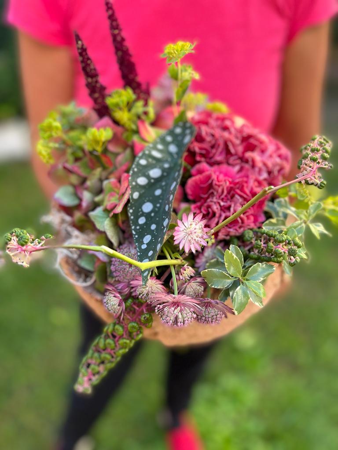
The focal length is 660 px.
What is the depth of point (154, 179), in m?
0.578
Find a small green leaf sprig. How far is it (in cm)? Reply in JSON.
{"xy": [237, 277], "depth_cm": 55.0}
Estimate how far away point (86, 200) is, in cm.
64.6
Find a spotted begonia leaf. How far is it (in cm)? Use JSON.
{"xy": [156, 189], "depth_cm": 57.1}
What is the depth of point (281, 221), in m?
0.600
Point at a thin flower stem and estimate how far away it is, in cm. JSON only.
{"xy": [122, 256], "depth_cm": 52.5}
